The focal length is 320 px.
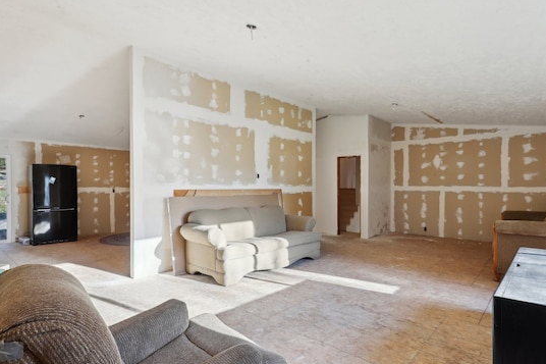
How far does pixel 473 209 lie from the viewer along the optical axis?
7.07 metres

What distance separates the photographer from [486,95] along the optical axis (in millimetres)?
4833

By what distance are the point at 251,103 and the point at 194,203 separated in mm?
2187

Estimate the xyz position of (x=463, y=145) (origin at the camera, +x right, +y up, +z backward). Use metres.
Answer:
(4.39, 0.84, -7.23)

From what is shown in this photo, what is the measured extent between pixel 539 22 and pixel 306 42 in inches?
83.9

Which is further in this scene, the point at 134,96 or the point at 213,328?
the point at 134,96

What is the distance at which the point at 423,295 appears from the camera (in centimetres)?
344

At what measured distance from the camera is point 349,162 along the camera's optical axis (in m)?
10.3

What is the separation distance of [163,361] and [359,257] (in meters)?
4.39

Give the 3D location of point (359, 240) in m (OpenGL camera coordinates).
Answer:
(1.91, -1.29, -6.96)

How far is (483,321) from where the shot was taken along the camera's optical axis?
2747 mm

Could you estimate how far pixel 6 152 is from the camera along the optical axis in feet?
22.0

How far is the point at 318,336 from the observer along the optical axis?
250cm

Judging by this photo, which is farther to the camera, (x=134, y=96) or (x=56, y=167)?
(x=56, y=167)

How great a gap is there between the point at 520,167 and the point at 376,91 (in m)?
3.88

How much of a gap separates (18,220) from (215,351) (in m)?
7.51

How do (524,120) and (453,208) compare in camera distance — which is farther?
(453,208)

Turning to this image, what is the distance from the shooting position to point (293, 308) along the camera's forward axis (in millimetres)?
3091

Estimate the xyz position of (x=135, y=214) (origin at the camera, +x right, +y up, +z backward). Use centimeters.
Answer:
(-180, -43, -416)

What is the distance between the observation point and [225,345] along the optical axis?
1470 millimetres

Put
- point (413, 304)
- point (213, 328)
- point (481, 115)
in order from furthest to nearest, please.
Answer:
1. point (481, 115)
2. point (413, 304)
3. point (213, 328)

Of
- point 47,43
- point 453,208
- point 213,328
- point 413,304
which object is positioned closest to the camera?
point 213,328

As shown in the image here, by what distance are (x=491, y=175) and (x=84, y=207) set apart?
31.1 feet
